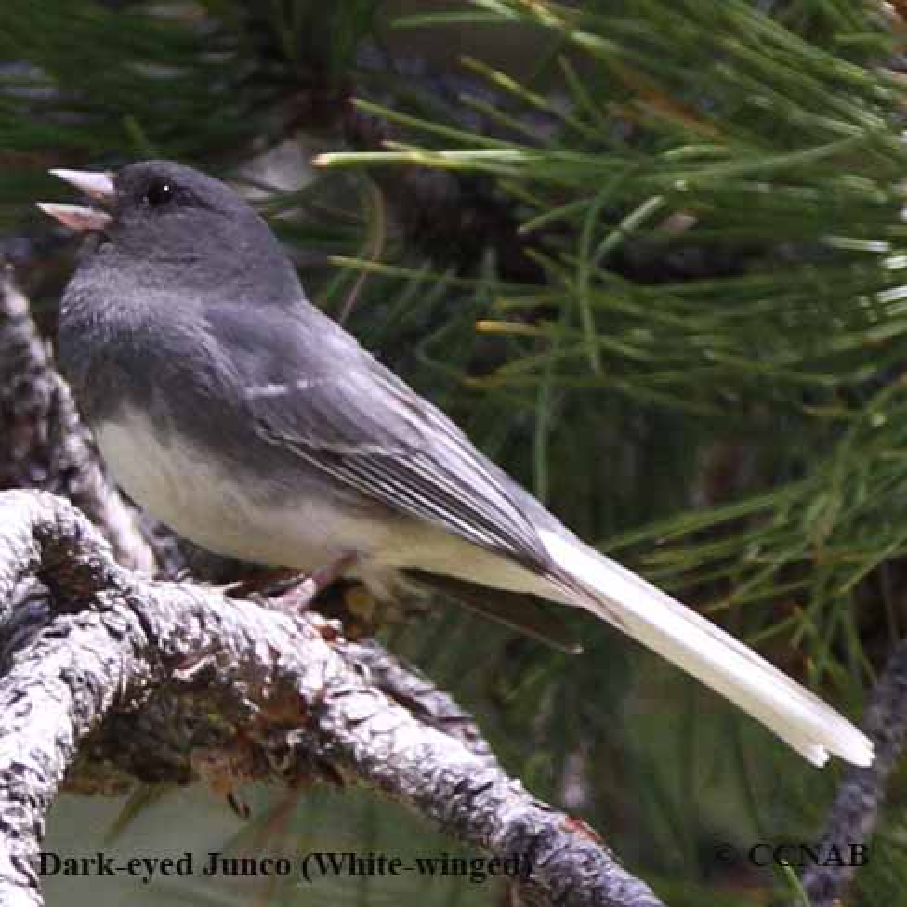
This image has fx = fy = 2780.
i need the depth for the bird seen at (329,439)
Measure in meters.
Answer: 0.447 m.
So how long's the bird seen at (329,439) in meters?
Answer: 0.158 m.
